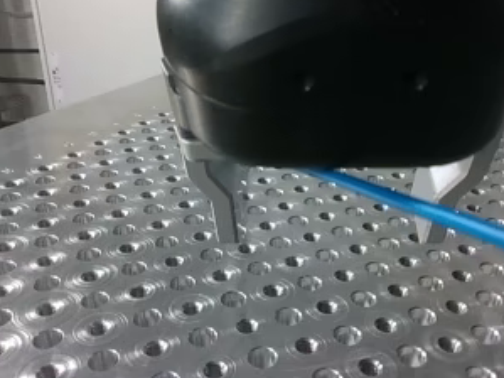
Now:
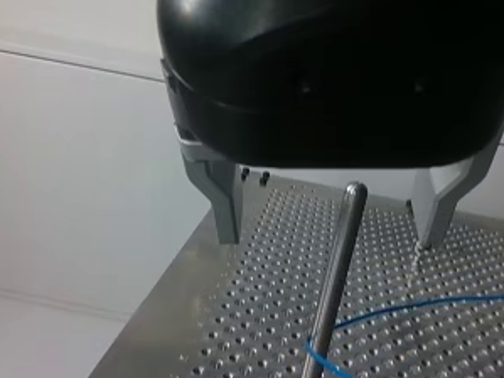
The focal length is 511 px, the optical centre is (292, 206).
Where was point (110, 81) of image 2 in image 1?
out of view
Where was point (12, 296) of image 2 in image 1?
hidden
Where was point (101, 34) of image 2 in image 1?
out of view
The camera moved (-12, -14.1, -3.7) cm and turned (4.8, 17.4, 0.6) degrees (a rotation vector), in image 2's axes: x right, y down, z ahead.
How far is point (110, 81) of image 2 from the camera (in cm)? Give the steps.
Match in image 1: out of view, so can't triangulate
Depth by eye ≈ 118.8 cm
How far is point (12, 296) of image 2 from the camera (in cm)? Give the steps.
Match in image 1: hidden, so can't triangulate
Depth by eye ≈ 144.3 cm
